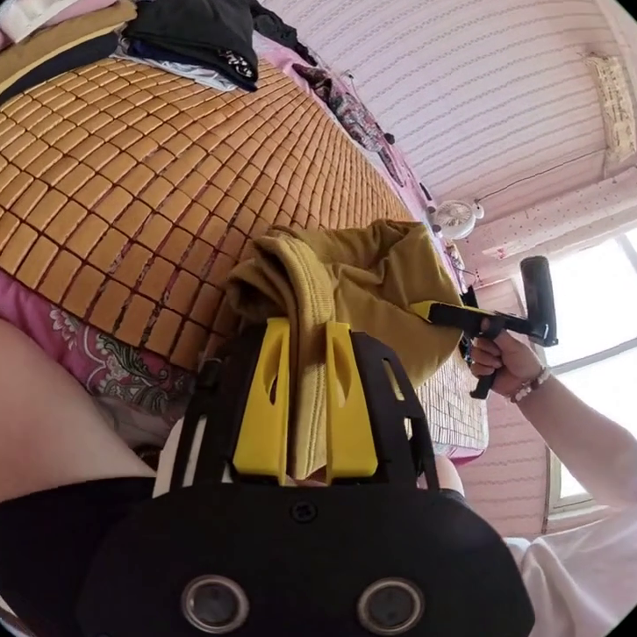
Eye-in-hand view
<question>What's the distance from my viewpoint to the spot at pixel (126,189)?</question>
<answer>14.9 centimetres.</answer>
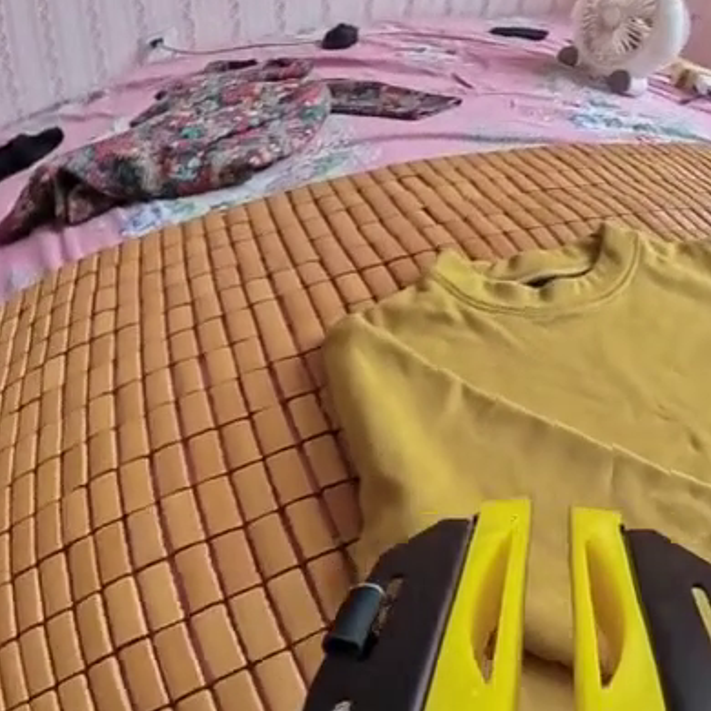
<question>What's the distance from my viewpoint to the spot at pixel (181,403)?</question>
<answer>33.2 centimetres.</answer>
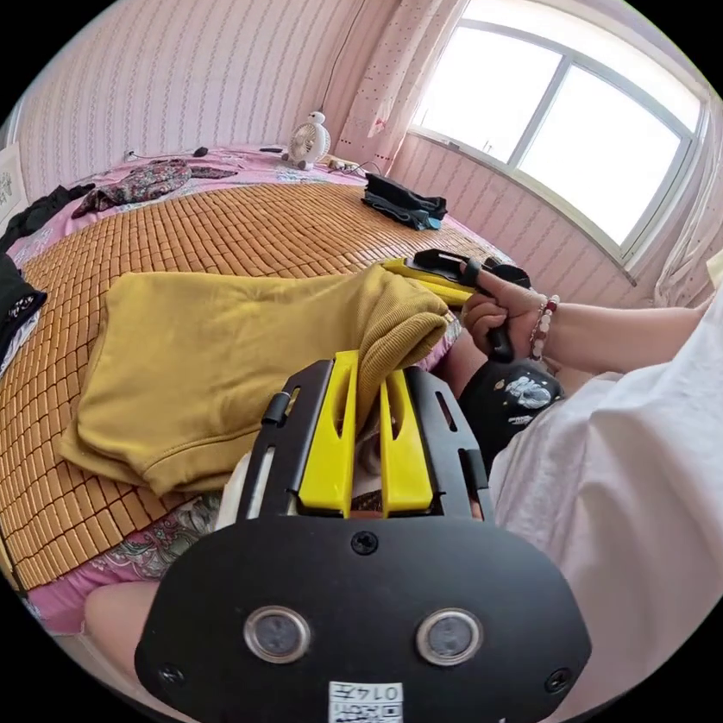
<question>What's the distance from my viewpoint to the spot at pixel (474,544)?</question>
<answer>4.4 centimetres.</answer>
